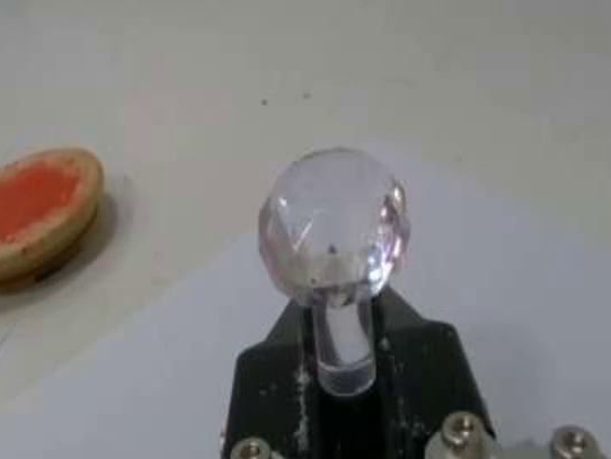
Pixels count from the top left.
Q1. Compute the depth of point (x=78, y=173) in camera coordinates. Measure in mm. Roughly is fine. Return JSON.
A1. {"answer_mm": 251}

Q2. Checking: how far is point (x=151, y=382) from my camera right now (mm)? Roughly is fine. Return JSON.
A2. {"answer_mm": 175}

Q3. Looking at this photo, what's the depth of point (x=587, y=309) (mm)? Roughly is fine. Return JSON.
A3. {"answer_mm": 165}

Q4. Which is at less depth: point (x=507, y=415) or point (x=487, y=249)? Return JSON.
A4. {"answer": "point (x=507, y=415)"}

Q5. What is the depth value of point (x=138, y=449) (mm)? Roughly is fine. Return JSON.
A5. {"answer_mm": 158}

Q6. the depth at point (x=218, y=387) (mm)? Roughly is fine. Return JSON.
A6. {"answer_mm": 170}

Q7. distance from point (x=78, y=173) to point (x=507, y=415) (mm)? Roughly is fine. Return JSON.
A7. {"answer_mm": 198}

